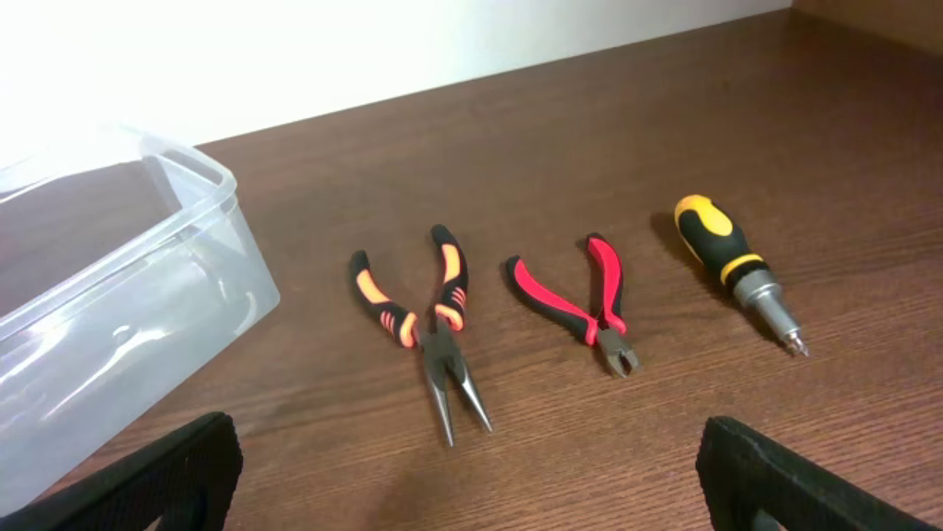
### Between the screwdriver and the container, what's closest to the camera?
Between the screwdriver and the container, the one closer to the camera is the container.

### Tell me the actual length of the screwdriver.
In the real world, the longest dimension of the screwdriver is about 11.4 cm.

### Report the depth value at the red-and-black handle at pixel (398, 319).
By my estimate, the red-and-black handle at pixel (398, 319) is 28.4 cm from the camera.

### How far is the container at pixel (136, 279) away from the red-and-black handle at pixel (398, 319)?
In the real scene, the container at pixel (136, 279) and the red-and-black handle at pixel (398, 319) are separated by 13.6 cm, point to point.

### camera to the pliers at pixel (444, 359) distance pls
By my estimate, the pliers at pixel (444, 359) are 26.5 cm from the camera.

